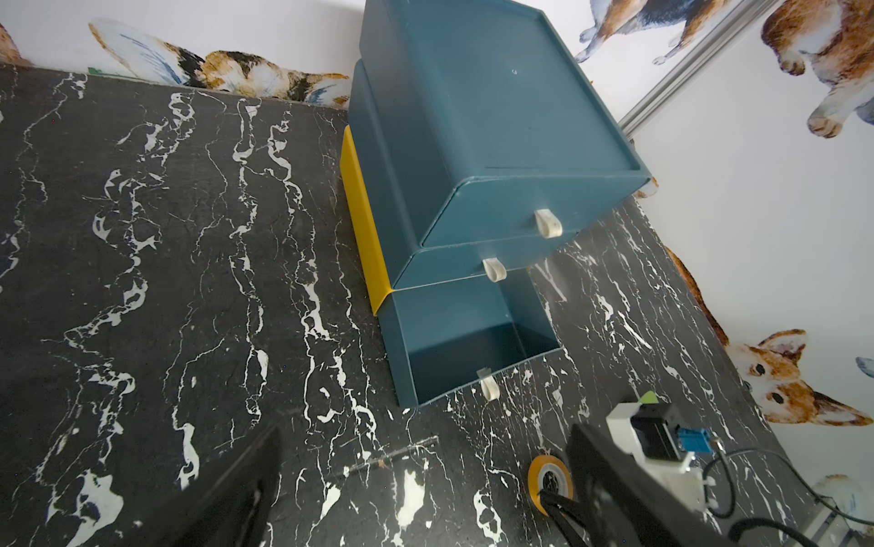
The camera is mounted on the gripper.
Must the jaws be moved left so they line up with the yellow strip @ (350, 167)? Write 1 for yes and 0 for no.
1
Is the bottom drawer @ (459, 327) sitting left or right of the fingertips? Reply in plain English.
To line up with the bottom drawer @ (459, 327), the gripper must shift right.
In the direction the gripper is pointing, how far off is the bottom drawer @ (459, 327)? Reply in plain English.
The along-axis distance from the fingertips to the bottom drawer @ (459, 327) works out to 24.3 cm.
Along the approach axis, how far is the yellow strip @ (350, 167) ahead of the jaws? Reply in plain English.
Looking down the gripper's axis, the fingertips are behind the yellow strip @ (350, 167) by 30.2 cm.
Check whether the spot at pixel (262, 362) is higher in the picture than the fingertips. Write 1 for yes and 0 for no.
1.
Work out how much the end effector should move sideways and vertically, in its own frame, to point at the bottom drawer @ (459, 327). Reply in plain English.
Aligning the claw with the bottom drawer @ (459, 327) in gripper coordinates takes 3.9 cm right and 14.5 cm down.
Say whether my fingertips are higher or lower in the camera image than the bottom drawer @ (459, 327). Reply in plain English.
In the camera image, the fingertips appear lower than the bottom drawer @ (459, 327).
